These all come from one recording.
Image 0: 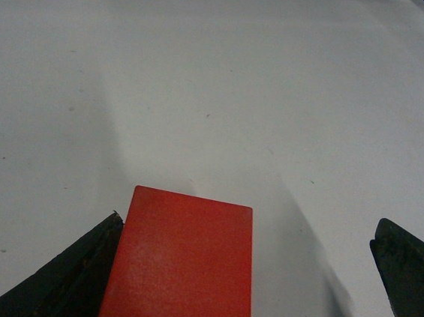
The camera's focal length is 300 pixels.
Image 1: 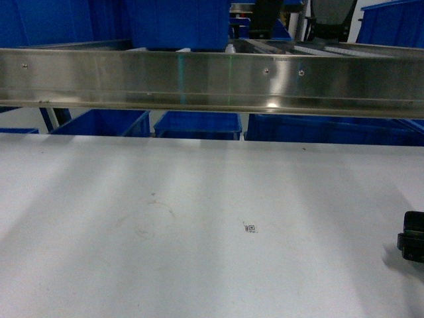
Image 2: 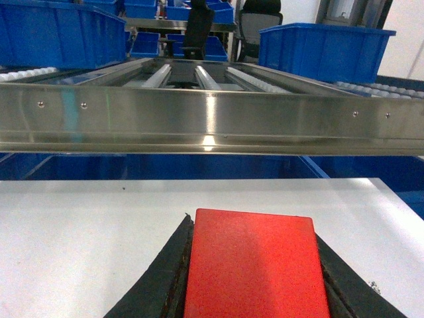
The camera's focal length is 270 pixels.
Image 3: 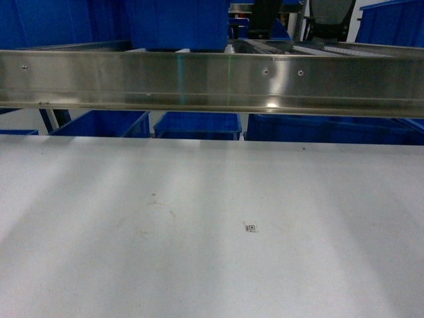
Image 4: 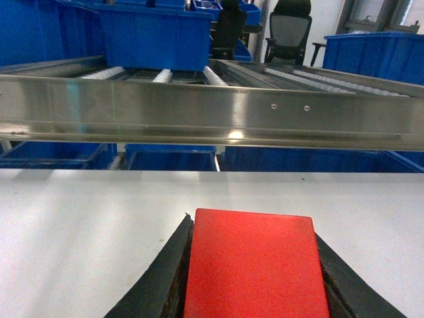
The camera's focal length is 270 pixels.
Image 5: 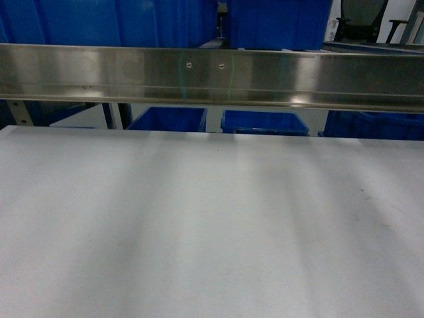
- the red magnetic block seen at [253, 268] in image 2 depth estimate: 7.1 cm
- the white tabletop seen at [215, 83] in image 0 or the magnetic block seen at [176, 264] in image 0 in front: the magnetic block
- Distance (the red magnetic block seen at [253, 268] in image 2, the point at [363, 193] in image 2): 51.8 cm
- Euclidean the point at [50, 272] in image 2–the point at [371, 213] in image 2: 49.4 cm
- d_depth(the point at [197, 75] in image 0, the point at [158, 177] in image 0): 4.5 cm
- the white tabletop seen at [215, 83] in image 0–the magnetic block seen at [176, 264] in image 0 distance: 11.7 cm
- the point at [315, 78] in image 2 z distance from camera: 91.8 cm
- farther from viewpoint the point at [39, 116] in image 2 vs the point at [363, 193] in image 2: the point at [363, 193] in image 2
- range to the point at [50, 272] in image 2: 32.2 cm
